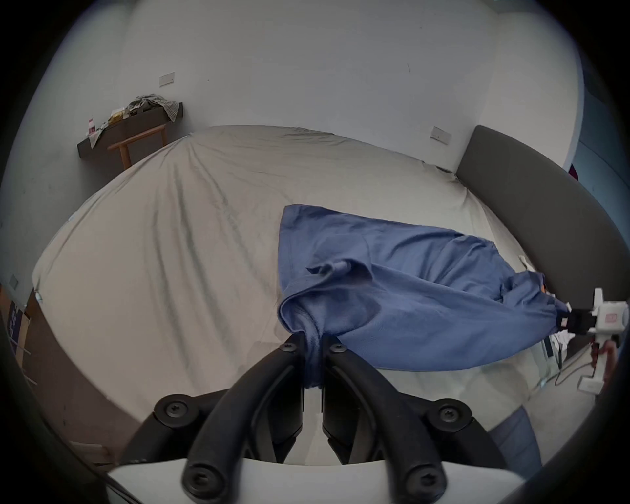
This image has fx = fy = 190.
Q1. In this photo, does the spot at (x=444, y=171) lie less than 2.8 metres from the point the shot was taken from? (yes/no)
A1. yes

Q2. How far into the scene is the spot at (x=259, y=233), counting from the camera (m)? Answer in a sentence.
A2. The camera is separated from the spot at (x=259, y=233) by 0.337 metres.

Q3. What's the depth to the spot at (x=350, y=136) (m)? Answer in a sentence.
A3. The estimated depth of the spot at (x=350, y=136) from the camera is 1.136 metres.

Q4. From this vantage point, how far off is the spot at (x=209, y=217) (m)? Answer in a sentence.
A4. Measured from the camera, the spot at (x=209, y=217) is 0.349 metres away.

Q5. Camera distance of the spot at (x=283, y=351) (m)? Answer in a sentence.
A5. The camera is separated from the spot at (x=283, y=351) by 0.084 metres.

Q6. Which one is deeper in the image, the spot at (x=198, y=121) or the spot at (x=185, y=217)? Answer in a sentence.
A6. Ranking the spot at (x=185, y=217) and the spot at (x=198, y=121) by depth, the farther comes out as the spot at (x=198, y=121).

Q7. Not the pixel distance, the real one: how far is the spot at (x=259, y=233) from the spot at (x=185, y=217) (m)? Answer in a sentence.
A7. Going straight from the spot at (x=259, y=233) to the spot at (x=185, y=217) covers 0.181 metres.

